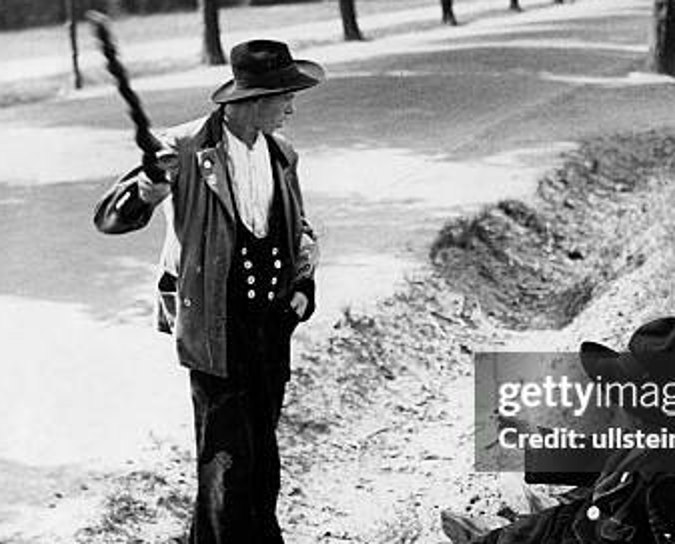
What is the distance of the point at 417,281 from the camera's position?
668cm

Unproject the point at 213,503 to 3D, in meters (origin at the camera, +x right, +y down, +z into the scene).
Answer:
(-0.33, 0.61, 4.00)

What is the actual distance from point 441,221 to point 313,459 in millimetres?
2548

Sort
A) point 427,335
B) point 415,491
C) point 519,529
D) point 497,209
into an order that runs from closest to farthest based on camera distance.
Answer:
point 519,529
point 415,491
point 427,335
point 497,209

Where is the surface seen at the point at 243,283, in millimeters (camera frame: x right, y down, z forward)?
(-237, 28, 3830)

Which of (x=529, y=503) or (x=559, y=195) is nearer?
(x=529, y=503)

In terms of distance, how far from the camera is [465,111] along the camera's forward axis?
940 cm

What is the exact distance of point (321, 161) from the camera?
26.1ft

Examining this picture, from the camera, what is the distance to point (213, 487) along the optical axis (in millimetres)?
3989

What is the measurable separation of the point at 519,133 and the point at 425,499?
15.1 feet

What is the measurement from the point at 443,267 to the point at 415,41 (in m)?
2.25

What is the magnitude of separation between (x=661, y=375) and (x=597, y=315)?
91.9 inches

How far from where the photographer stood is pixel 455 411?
5510mm

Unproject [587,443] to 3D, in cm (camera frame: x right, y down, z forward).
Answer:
(60, 41, 364)

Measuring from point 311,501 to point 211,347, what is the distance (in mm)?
1287

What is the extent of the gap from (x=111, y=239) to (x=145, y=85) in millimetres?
2010

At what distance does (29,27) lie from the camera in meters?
6.49

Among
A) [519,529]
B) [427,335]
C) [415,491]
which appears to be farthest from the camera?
[427,335]

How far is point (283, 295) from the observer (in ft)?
12.8

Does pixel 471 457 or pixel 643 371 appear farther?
pixel 471 457

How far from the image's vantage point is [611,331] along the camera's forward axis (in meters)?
5.60

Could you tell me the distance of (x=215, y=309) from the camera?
12.5 feet

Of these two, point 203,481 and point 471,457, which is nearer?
point 203,481
